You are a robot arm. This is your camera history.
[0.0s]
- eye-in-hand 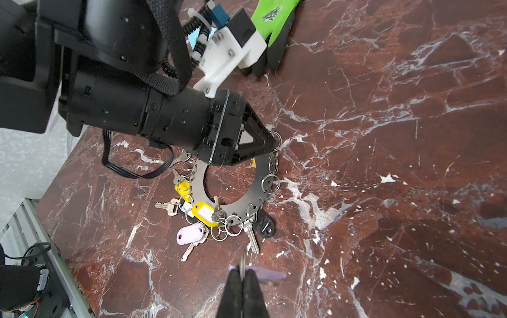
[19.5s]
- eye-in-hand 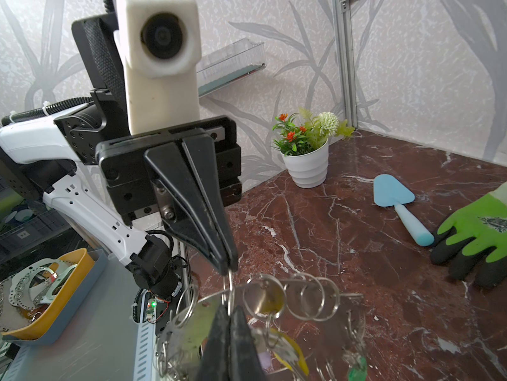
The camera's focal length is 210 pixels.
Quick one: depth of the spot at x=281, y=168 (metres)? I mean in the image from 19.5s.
0.867 m
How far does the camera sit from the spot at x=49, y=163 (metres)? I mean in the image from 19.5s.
0.342 m
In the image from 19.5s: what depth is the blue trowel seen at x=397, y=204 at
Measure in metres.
0.502 m
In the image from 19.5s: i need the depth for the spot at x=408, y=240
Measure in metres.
0.447 m
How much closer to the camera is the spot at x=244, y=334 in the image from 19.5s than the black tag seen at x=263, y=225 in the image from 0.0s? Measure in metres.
0.183 m
